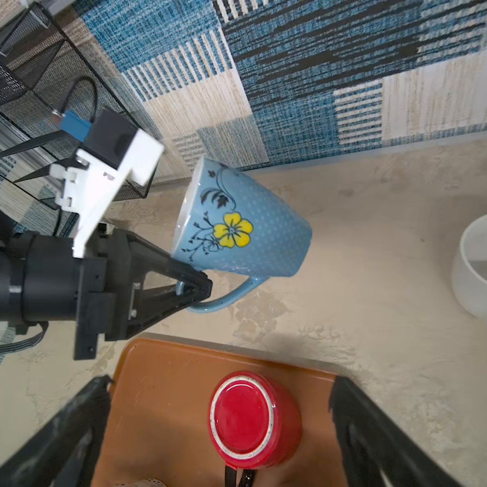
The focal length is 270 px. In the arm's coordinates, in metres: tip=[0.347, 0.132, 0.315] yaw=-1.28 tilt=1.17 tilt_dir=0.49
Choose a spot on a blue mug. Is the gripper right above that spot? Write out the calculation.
Blue mug: pixel (239, 232)
Going straight down, the gripper lands at: (331, 443)
Error right in the picture ≈ -0.006 m
Error up in the picture ≈ 0.107 m
Picture right, in the arm's axes = (cos(yaw), sin(yaw)) = (cos(-1.28), sin(-1.28)) = (0.287, -0.958)
Picture up, in the arm's axes = (-sin(yaw), cos(yaw)) = (0.958, 0.287)
Move = error right · picture right + error up · picture up = -0.006 · (0.287, -0.958) + 0.107 · (0.958, 0.287) = (0.101, 0.036) m
Target = tip + move = (0.347, 0.132) + (0.101, 0.036) = (0.448, 0.168) m
Distance to move = √(0.101² + 0.036²) = 0.107 m
Lined up (within 0.02 m)? 0.107 ≥ 0.02, so no
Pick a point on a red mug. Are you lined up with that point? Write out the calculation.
Red mug: pixel (253, 408)
Going straight down, the gripper lands at: (331, 443)
Error right in the picture ≈ -0.060 m
Error up in the picture ≈ 0.026 m
Picture right, in the arm's axes = (cos(yaw), sin(yaw)) = (cos(-1.28), sin(-1.28)) = (0.287, -0.958)
Picture up, in the arm's axes = (-sin(yaw), cos(yaw)) = (0.958, 0.287)
Move = error right · picture right + error up · picture up = -0.060 · (0.287, -0.958) + 0.026 · (0.958, 0.287) = (0.008, 0.065) m
Target = tip + move = (0.347, 0.132) + (0.008, 0.065) = (0.355, 0.197) m
Distance to move = √(0.008² + 0.065²) = 0.065 m
Lined up (within 0.02 m)? 0.065 ≥ 0.02, so no
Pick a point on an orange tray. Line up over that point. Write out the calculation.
Orange tray: pixel (166, 376)
Going straight down, the gripper lands at: (331, 443)
Error right in the picture ≈ -0.229 m
Error up in the picture ≈ 0.089 m
Picture right, in the arm's axes = (cos(yaw), sin(yaw)) = (cos(-1.28), sin(-1.28)) = (0.287, -0.958)
Picture up, in the arm's axes = (-sin(yaw), cos(yaw)) = (0.958, 0.287)
Move = error right · picture right + error up · picture up = -0.229 · (0.287, -0.958) + 0.089 · (0.958, 0.287) = (0.020, 0.245) m
Target = tip + move = (0.347, 0.132) + (0.020, 0.245) = (0.367, 0.377) m
Distance to move = √(0.020² + 0.245²) = 0.246 m
Lined up before the move (within 0.02 m)? 0.246 ≥ 0.02, so no
